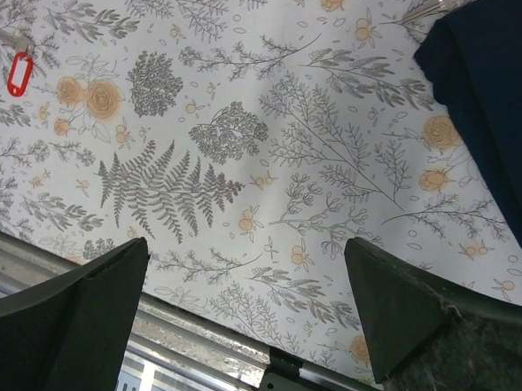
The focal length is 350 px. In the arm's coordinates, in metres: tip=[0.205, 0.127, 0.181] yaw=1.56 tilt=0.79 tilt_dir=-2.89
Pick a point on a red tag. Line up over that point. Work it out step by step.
Red tag: at (21, 68)
Spot straight below the gripper: (297, 198)
Gap right in the picture ≈ -0.296 m
Gap up in the picture ≈ 0.132 m
Picture right, in the arm's axes = (cos(yaw), sin(yaw)) = (cos(1.56), sin(1.56)) = (0.011, 1.000)
Picture up, in the arm's axes = (-sin(yaw), cos(yaw)) = (-1.000, 0.011)
Move = gap right × picture right + gap up × picture up = -0.296 × (0.011, 1.000) + 0.132 × (-1.000, 0.011) = (-0.135, -0.295) m
Goal = tip + move = (0.205, 0.127) + (-0.135, -0.295) = (0.070, -0.168) m
Length of the move = √((-0.135)² + (-0.295)²) = 0.324 m
Lined up before the move (within 0.02 m)? 0.324 ≥ 0.02, so no
